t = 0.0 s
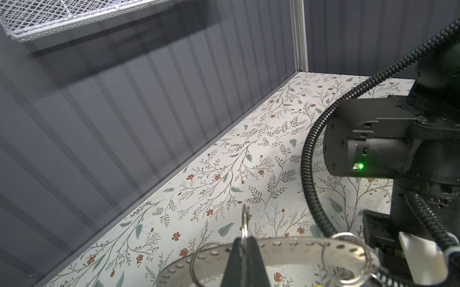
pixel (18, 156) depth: 380 mm
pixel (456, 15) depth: 466 mm
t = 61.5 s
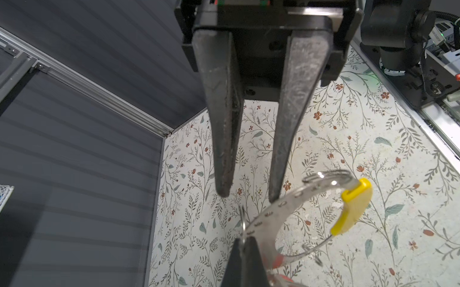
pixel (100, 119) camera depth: 717 mm
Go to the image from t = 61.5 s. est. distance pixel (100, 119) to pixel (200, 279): 571 mm
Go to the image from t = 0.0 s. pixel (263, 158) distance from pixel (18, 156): 465 mm
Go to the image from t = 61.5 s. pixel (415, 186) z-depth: 292 mm
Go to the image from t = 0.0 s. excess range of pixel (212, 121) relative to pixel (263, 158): 142 mm
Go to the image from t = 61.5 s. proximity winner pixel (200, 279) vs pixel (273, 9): pixel (273, 9)
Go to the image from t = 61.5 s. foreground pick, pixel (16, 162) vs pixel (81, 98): pixel (16, 162)
